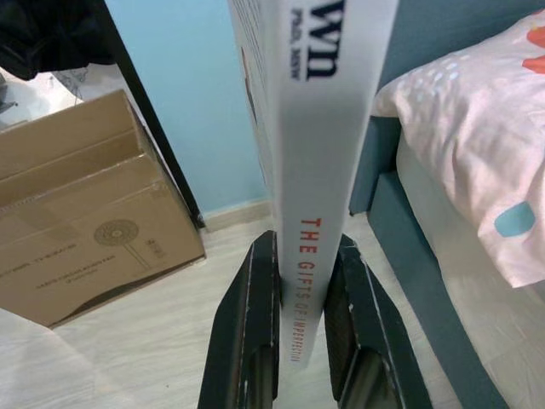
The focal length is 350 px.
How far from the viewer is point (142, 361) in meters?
0.776

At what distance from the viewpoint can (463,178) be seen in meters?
0.457

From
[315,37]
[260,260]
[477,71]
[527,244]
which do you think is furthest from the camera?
[477,71]

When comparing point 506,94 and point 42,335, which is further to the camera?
point 42,335

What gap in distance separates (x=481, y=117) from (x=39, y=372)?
98.1cm

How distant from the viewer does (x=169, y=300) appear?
34.02 inches

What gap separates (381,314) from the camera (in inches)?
2.68

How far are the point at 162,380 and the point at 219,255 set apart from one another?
31.9cm

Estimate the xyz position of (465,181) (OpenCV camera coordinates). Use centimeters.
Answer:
(24.8, -2.8, 45.5)

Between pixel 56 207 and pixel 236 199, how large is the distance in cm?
42.9

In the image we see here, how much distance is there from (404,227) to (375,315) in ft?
2.327

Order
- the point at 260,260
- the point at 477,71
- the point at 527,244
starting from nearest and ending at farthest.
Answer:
1. the point at 260,260
2. the point at 527,244
3. the point at 477,71

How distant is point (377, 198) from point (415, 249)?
0.605ft

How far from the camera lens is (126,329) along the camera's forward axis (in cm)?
83.2

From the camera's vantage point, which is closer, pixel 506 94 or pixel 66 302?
pixel 506 94

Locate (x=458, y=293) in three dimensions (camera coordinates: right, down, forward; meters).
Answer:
(0.289, 0.142, 0.549)

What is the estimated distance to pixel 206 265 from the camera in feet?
3.015

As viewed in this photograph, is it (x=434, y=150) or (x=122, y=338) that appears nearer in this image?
(x=434, y=150)

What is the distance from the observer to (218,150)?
786mm

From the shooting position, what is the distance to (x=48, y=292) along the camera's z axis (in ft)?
2.452

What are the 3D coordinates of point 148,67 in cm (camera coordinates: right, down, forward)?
(-21.9, -23.5, 60.8)

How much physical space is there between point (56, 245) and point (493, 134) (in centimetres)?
73.6

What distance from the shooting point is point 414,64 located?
60.4 centimetres
